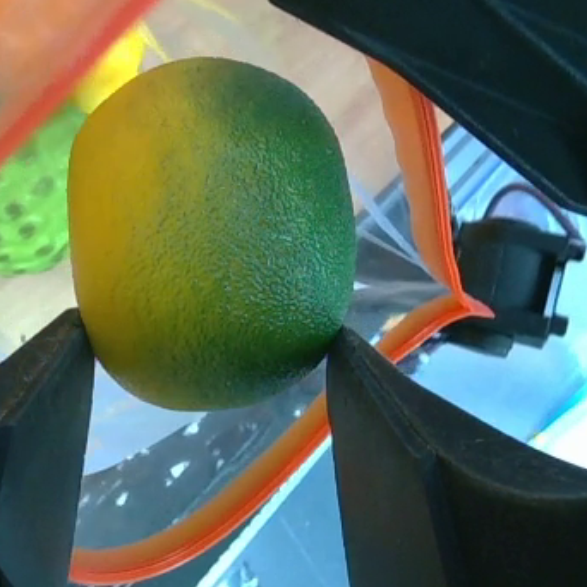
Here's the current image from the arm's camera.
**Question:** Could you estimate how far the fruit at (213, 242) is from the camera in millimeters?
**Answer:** It's roughly 117 millimetres from the lens.

